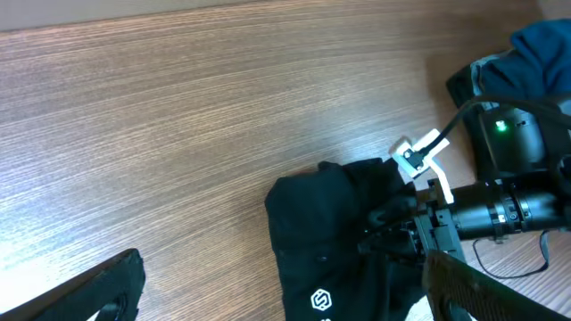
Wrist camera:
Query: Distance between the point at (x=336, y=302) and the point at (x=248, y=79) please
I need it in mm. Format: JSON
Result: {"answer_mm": 300}
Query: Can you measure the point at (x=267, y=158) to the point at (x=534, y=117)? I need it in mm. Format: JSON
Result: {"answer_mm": 273}
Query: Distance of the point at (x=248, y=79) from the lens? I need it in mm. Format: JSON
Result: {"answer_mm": 388}
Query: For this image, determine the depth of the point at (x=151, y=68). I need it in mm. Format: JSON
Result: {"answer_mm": 351}
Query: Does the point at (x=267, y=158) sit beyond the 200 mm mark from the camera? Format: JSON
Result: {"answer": true}
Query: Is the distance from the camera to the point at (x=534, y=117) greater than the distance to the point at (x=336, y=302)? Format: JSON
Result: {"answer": false}
